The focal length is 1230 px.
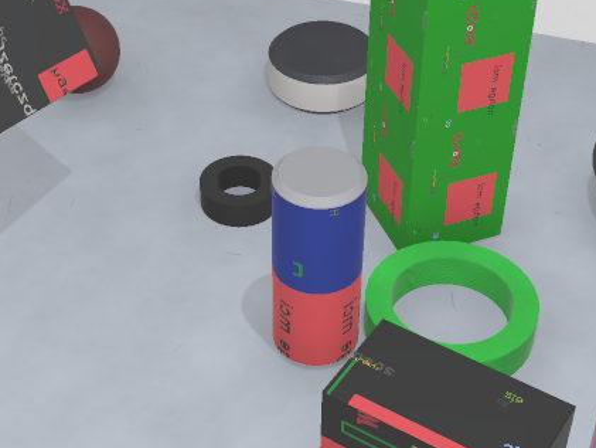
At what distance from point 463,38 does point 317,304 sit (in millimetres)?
175

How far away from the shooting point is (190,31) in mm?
1025

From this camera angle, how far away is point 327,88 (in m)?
0.92

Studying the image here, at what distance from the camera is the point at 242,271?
80.8 cm

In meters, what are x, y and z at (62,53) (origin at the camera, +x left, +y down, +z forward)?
(0.142, -0.103, 0.742)

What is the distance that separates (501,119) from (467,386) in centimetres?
20.4

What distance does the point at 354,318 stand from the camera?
0.73 metres

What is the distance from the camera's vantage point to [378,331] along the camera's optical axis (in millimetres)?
661

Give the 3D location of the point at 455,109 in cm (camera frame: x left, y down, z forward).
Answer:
(-9.6, -6.9, 74.6)

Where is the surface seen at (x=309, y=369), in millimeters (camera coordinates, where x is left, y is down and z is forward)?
(-7, 88, 744)

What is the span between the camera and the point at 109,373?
2.427ft

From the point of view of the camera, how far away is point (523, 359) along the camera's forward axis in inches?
29.23

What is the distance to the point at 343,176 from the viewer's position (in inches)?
26.39

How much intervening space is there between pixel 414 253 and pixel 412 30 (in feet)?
0.49

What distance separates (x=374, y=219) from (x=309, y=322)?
0.15 m

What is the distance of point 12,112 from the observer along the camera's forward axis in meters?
0.69
